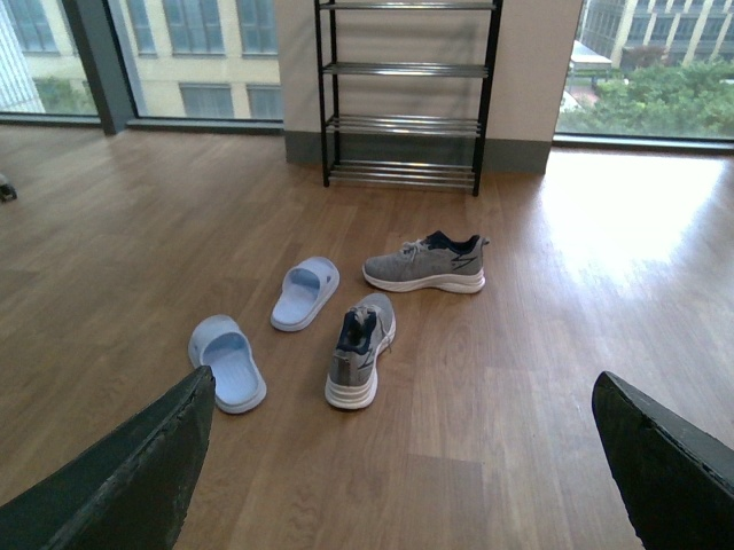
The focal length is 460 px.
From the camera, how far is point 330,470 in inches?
25.58

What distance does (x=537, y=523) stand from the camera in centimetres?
58.8

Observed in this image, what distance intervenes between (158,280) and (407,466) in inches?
28.03

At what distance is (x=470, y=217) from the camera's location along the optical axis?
132.9 cm

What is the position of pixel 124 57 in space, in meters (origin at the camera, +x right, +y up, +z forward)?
(-1.088, 0.999, 2.027)

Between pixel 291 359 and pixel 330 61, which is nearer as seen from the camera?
pixel 291 359

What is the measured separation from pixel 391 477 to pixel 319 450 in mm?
114

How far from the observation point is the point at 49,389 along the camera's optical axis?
767 mm

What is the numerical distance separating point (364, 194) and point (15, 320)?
96.1cm

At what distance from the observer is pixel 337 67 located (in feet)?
4.771

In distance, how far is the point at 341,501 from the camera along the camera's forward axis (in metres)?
0.613

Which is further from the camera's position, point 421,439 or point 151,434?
point 421,439

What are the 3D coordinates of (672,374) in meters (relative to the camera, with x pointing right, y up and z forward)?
(0.547, -0.168, 0.810)

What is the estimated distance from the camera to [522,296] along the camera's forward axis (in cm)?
100.7

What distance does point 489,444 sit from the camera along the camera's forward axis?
687mm

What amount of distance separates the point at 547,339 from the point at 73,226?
125.0 cm

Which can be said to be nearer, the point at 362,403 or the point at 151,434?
the point at 151,434
